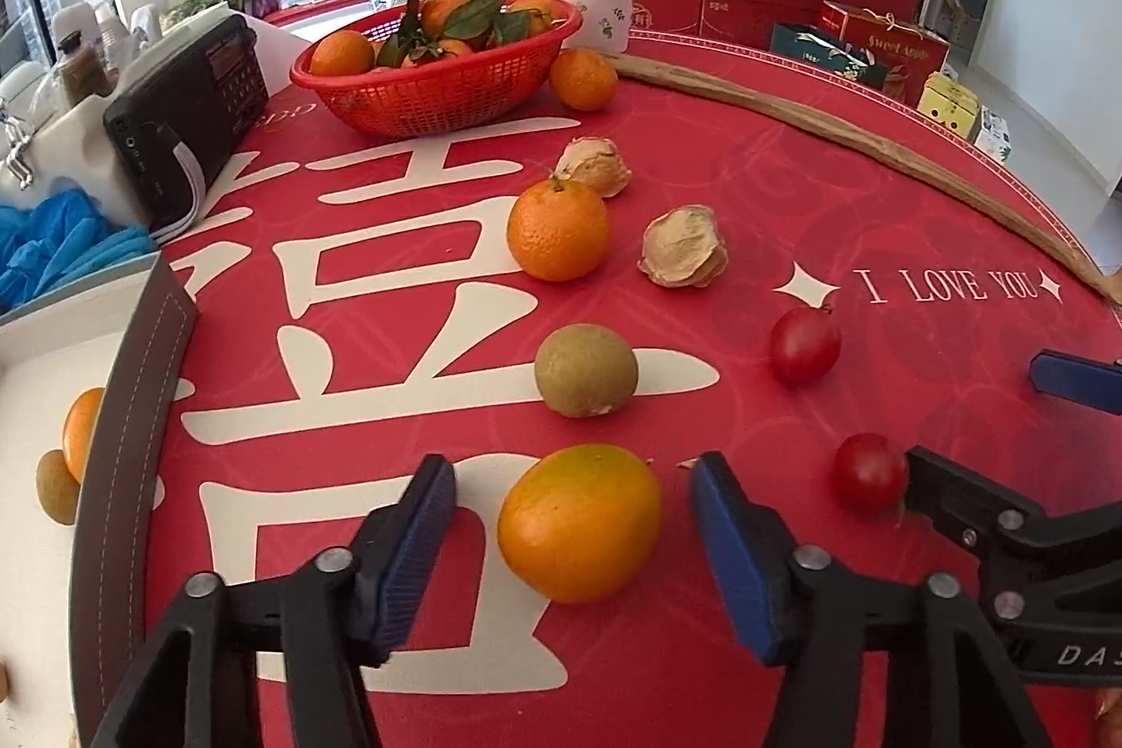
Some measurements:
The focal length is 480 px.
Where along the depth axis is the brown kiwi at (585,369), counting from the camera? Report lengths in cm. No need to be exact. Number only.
12

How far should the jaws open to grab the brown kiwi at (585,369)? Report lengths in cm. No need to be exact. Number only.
3

